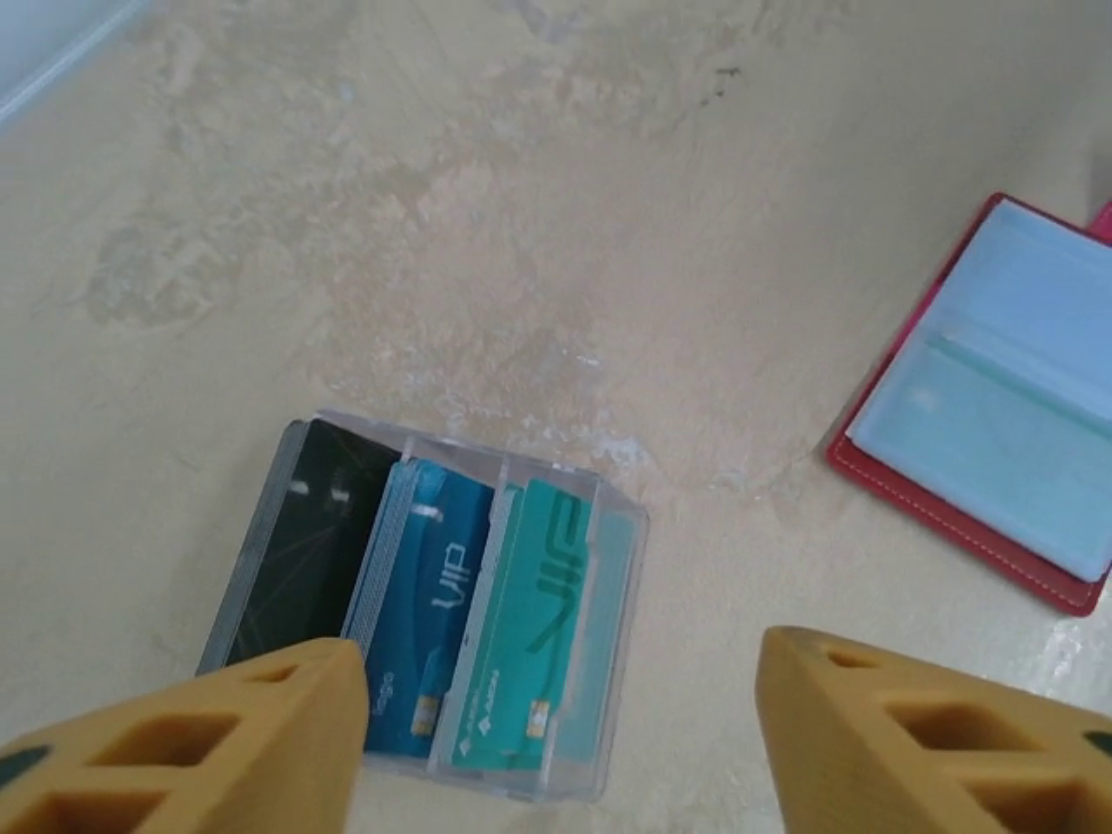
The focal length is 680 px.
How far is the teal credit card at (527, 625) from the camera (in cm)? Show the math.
Real size ≈ 8.8 cm
Edge pixels: (498, 768), (556, 489)
Apparent size = √((556 − 498)² + (768 − 489)²) = 285 px
Depth = focal length × real size / apparent size = 680 × 8.8 / 285 = 21.0 cm
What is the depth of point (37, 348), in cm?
32.8
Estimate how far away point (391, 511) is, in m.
0.22
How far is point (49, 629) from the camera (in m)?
0.28
